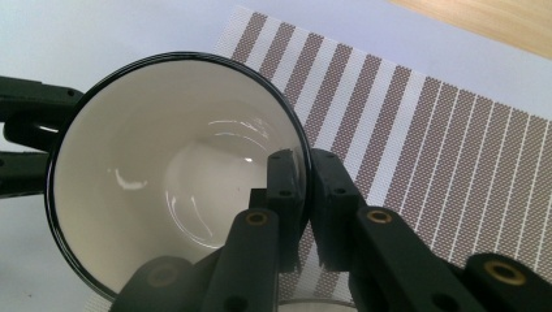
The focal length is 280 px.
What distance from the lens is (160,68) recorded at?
8.6cm

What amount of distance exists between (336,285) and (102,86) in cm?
16.3

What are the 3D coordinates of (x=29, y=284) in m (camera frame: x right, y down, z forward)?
(-0.153, 0.080, 0.176)

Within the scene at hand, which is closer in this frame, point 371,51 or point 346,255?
point 346,255

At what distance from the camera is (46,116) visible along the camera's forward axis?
0.10 metres

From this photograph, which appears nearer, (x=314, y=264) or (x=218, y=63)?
(x=218, y=63)

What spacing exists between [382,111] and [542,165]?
113 mm

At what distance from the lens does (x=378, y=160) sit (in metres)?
0.19

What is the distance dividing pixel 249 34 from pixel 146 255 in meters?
0.17

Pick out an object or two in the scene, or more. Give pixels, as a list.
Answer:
- mug [162,181]

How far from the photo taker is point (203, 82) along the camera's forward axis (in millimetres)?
96

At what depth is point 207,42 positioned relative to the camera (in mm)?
208

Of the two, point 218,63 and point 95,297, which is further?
point 95,297

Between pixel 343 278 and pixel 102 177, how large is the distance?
14.7 cm

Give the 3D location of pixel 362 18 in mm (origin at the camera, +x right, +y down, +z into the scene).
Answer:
(66, -104, 212)

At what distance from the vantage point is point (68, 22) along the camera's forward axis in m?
0.21

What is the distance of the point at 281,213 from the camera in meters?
0.08

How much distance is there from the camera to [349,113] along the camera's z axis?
0.20 meters
